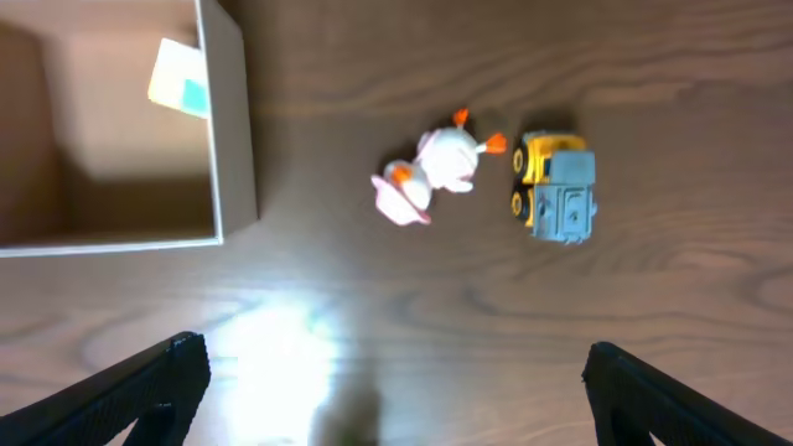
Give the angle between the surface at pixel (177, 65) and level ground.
4 deg
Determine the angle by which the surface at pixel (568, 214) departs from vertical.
87 deg
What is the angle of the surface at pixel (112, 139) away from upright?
89 deg
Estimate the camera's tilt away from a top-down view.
8 deg
